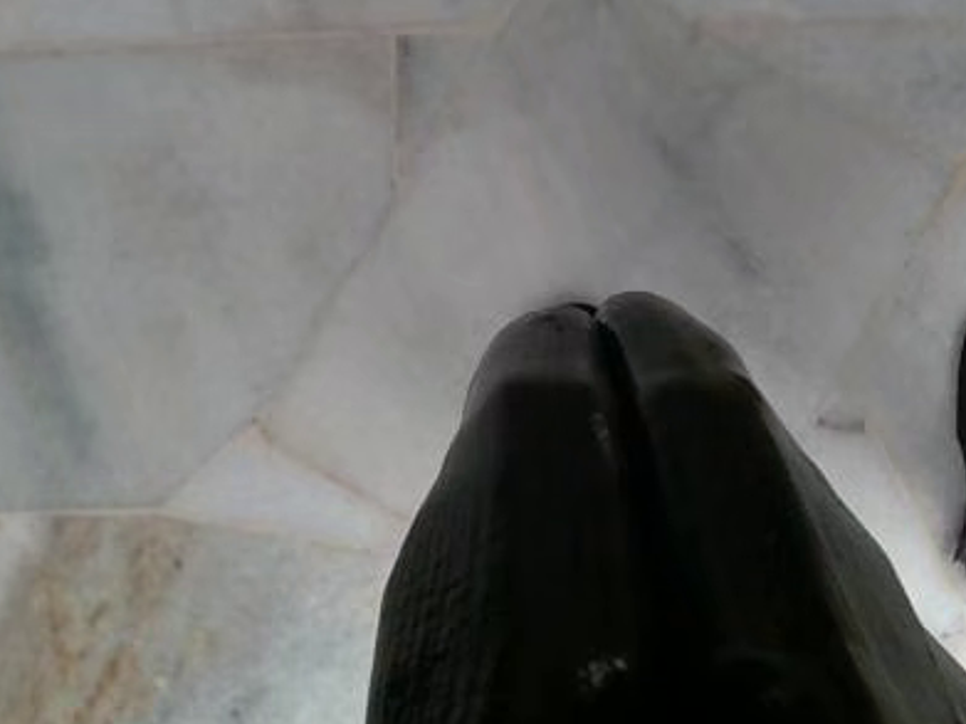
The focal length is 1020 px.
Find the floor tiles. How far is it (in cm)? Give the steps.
Location: (166, 171)
Edge pixels: (147, 51), (163, 495)
Span in the image = √((163 − 147)² + (495 − 51)²) = 444 px
Real span ≈ 30.4 cm
Depth = focal length × real span ÷ span in the image = 1020 × 30.4 ÷ 444 = 69.8 cm
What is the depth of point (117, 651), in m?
0.688
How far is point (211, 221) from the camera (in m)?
0.691
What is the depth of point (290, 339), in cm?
68.8
